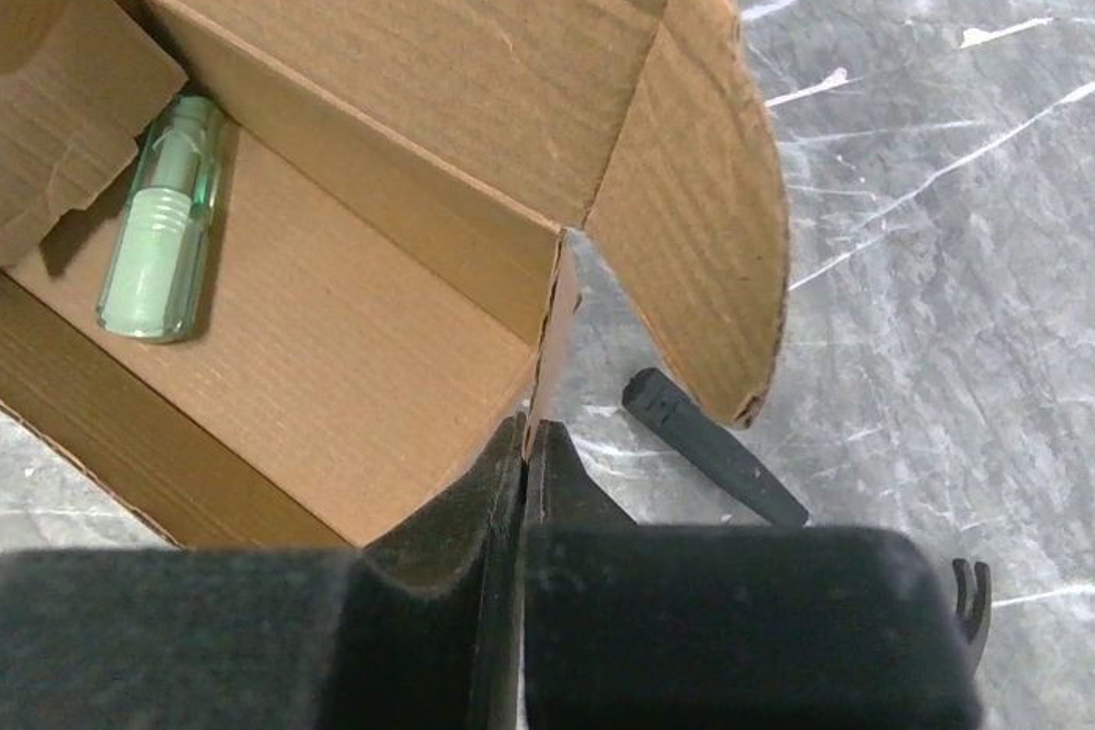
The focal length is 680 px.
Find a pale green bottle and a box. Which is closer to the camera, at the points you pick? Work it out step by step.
Pale green bottle: pixel (155, 271), depth ≈ 21.1 cm
Box: pixel (469, 115), depth ≈ 9.1 cm
Depths: 9.1 < 21.1
Closer: box
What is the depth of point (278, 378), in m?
0.23
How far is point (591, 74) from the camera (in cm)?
7.5
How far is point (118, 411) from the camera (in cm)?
20.6
